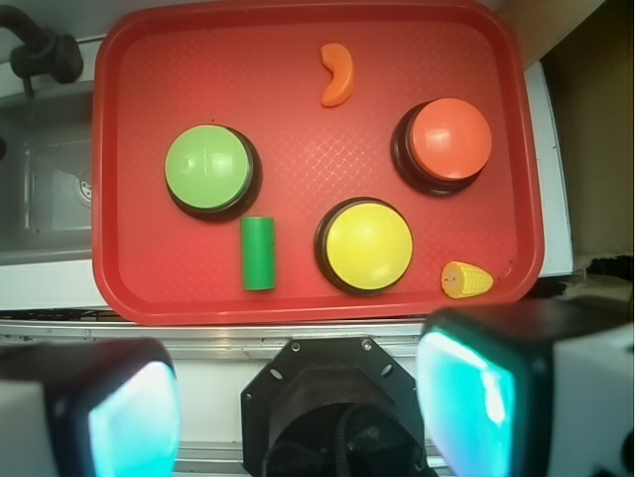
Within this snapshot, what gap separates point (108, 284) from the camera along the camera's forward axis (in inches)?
11.31

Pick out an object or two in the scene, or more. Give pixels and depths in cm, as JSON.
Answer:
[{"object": "pale green button", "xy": [208, 171], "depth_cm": 28.1}, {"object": "orange button", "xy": [446, 142], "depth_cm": 27.5}, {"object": "green cylinder", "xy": [259, 252], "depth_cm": 28.0}, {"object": "red tray", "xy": [138, 130], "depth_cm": 30.8}, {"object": "yellow button", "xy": [365, 246], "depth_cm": 27.3}, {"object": "small glossy orange crescent", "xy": [337, 74], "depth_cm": 30.2}]

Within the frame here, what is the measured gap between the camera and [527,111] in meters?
0.304

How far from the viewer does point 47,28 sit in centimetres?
30.4

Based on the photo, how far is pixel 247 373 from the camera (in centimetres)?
29.4

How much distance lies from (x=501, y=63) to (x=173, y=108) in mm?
331

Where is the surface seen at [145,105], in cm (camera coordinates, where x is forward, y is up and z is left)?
(30.9, 13.3, 15.2)

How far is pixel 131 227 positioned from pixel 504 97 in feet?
1.264

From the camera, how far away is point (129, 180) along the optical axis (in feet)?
1.000

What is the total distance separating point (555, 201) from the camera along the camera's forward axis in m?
0.318

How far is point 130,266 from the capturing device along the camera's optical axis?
0.299m

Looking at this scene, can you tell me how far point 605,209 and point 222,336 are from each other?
379 millimetres

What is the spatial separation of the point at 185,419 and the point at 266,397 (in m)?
0.089

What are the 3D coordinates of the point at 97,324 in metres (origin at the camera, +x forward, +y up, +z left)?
(0.298, -0.076, 0.192)

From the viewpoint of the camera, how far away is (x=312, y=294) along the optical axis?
0.298 m
